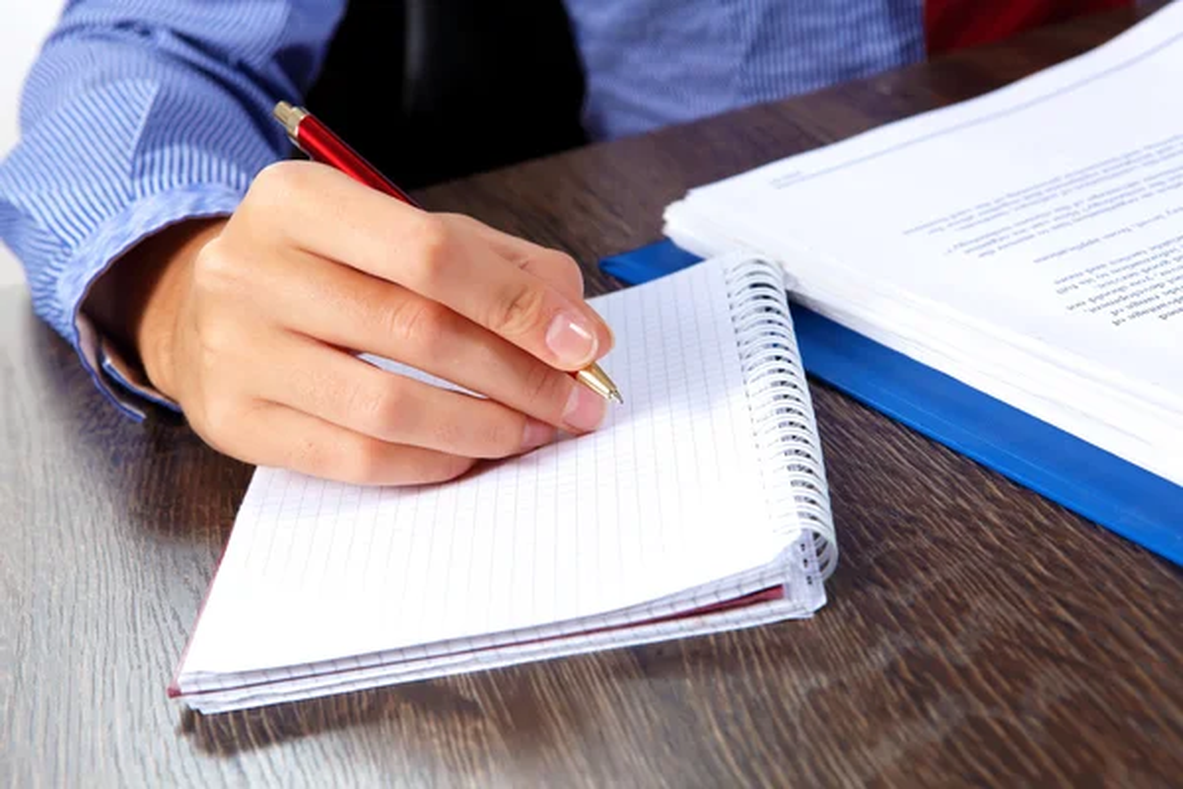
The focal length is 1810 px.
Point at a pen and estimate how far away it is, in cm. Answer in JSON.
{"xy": [369, 176], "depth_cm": 50.9}
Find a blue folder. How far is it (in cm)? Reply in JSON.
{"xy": [967, 419], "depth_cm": 47.5}
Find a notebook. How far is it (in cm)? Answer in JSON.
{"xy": [549, 521], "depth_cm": 45.5}
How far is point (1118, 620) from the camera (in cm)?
40.9
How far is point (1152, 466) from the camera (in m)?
0.438
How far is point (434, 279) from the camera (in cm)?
46.0
